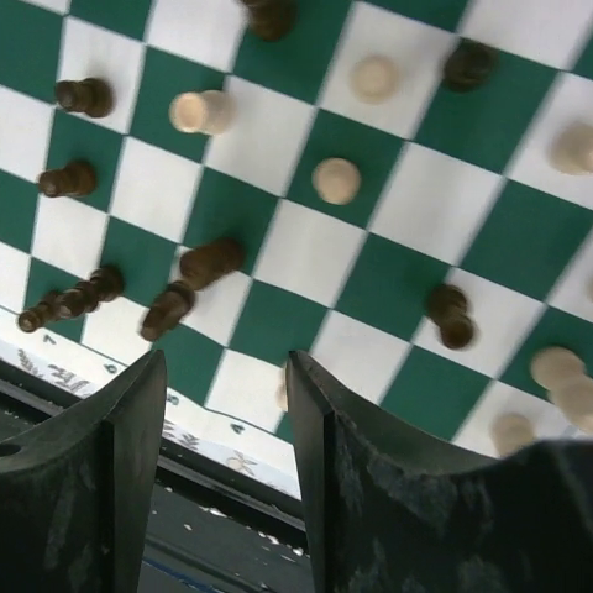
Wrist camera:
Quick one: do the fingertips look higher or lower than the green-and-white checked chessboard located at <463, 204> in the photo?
lower
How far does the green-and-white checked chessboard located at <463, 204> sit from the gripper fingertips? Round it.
approximately 4 in
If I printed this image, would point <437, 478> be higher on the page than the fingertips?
no
